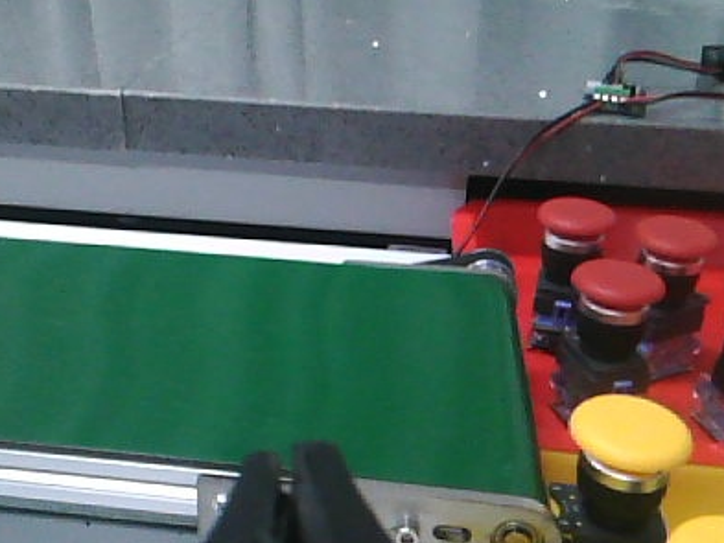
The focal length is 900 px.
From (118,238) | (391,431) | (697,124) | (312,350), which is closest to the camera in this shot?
(391,431)

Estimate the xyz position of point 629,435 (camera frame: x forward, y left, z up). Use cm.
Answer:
(30.9, -8.7, -5.4)

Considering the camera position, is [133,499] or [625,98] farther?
[625,98]

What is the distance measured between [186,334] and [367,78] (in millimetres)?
299

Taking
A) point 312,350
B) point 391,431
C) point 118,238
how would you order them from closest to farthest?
point 391,431, point 312,350, point 118,238

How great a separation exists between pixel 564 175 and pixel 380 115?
11.6 centimetres

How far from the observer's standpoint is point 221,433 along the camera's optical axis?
304mm

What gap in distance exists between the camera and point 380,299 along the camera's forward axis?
0.395 meters

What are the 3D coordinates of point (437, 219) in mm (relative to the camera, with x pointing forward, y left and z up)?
(597, -49, 34)

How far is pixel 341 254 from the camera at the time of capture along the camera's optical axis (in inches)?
23.12

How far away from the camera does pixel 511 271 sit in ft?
1.425

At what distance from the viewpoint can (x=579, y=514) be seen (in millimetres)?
329

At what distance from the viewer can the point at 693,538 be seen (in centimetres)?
26.8

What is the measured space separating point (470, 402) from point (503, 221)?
0.271 m

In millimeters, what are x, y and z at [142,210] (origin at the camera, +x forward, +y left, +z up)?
(609, 150, 42)

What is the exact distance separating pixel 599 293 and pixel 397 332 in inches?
3.58

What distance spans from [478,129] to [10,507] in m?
0.344

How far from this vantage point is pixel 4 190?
1.995 ft

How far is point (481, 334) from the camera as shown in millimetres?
375

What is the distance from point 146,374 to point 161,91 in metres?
0.278

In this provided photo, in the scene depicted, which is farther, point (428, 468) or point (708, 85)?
point (708, 85)

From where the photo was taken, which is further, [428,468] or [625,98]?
[625,98]

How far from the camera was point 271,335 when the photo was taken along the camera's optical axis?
364 millimetres
